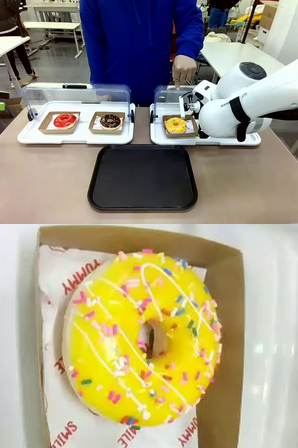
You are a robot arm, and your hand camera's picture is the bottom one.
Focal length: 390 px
- Is it the case that the yellow-glazed donut at (142, 349) lies farther from the camera than the surface at (223, 447)? Return a boolean.
- false
- When you look at this photo, can you tell me which of the two, the surface at (149, 244) or the surface at (261, 402), is positioned farther away from the camera that took it?
- the surface at (261, 402)
- what is distance of the surface at (26, 444) to the camera
- 19.4 centimetres
- I need to know: is the surface at (20, 307) over 40 centimetres from the camera? Return a boolean.
- false
- i need the depth for the surface at (171, 363)
- 20.4 centimetres
- Need depth of the surface at (231, 426) from the camera.
- 24.1 centimetres
- What's the straight distance from the surface at (26, 444) over to the yellow-glazed donut at (142, 349)?
- 8.1 centimetres
